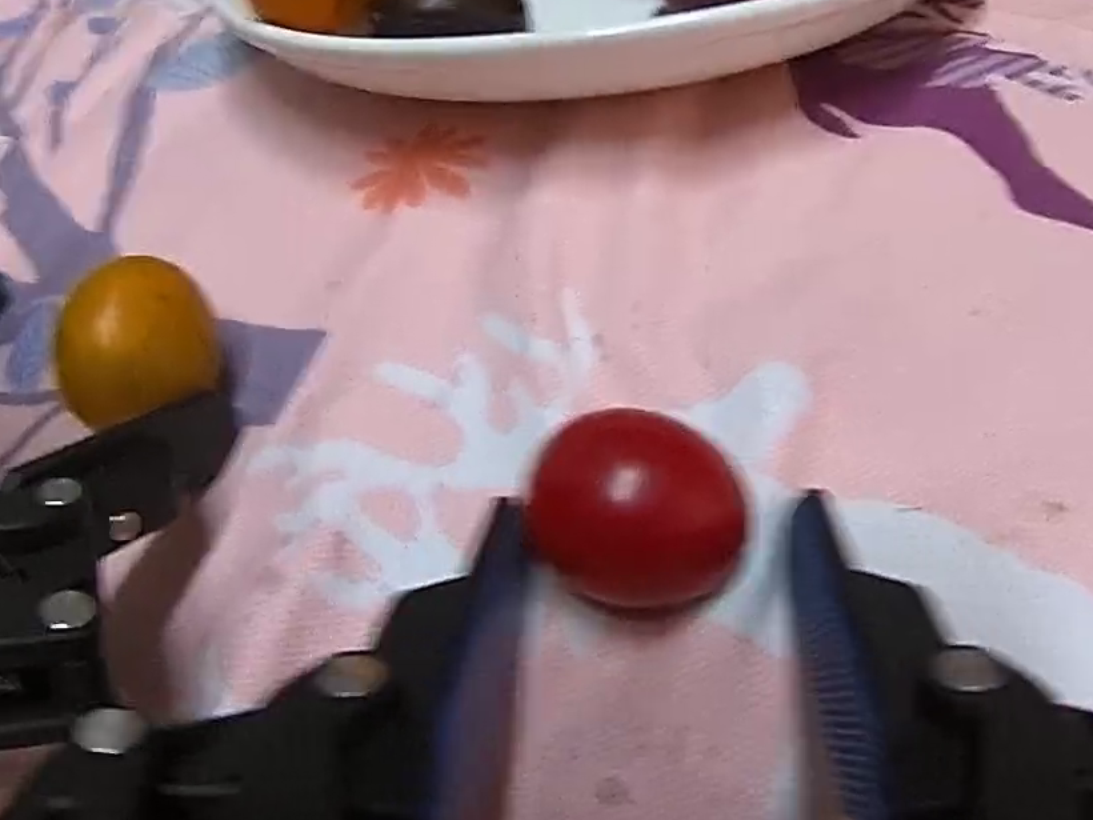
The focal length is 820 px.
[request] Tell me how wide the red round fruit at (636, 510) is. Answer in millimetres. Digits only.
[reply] 32
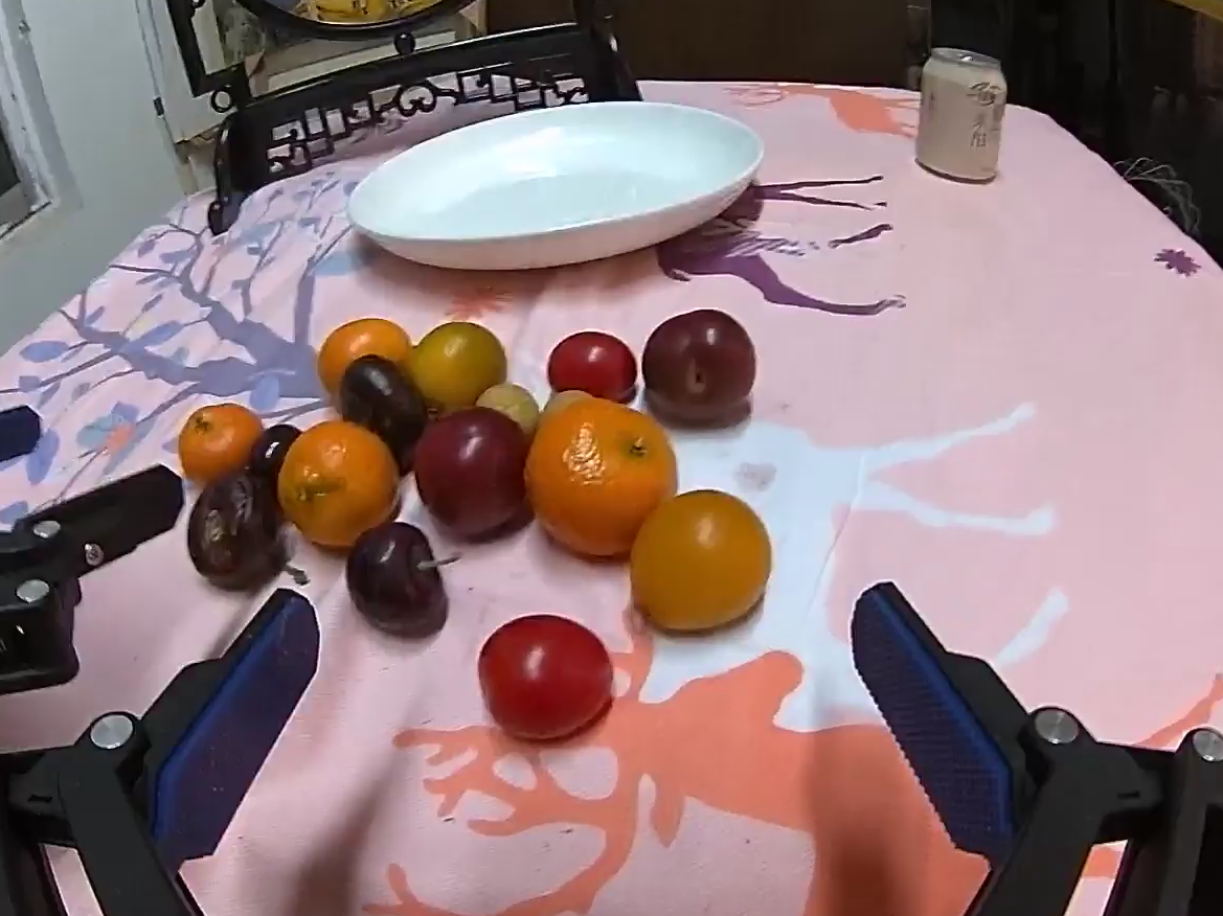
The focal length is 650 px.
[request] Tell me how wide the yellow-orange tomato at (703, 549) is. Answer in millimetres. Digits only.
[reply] 36
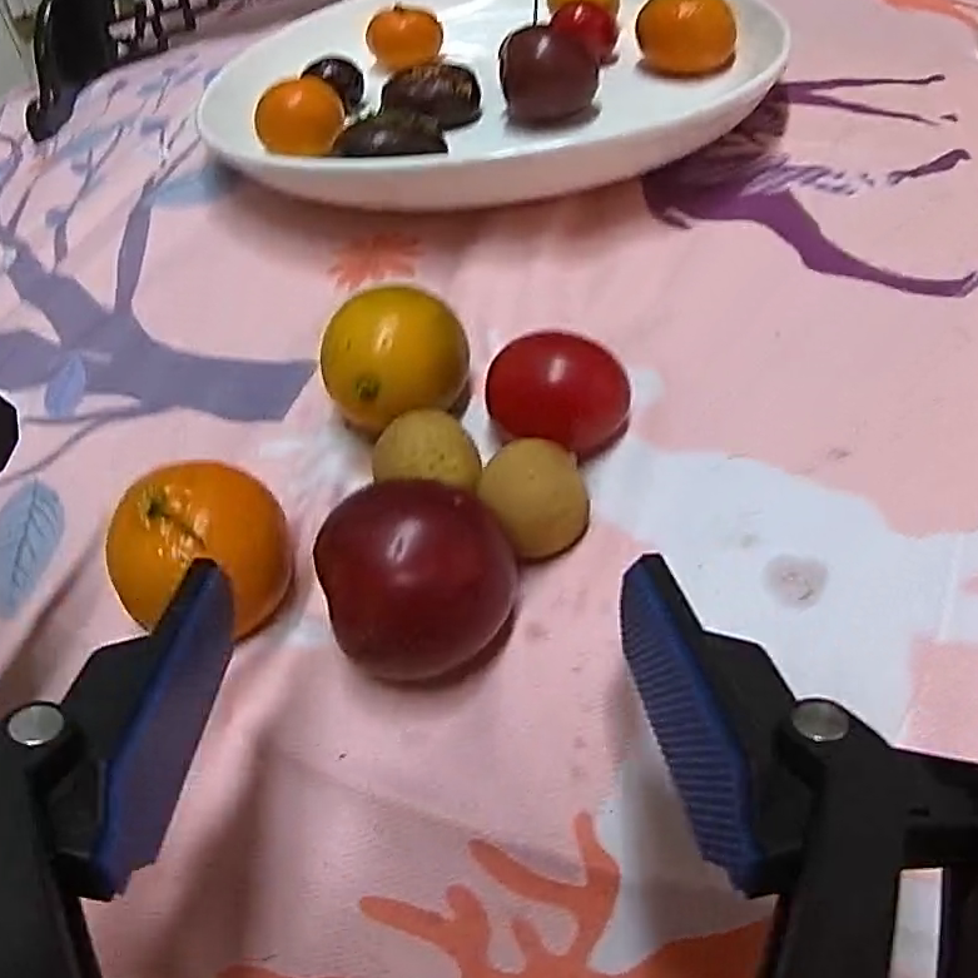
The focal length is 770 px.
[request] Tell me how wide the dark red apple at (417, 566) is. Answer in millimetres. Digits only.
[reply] 34
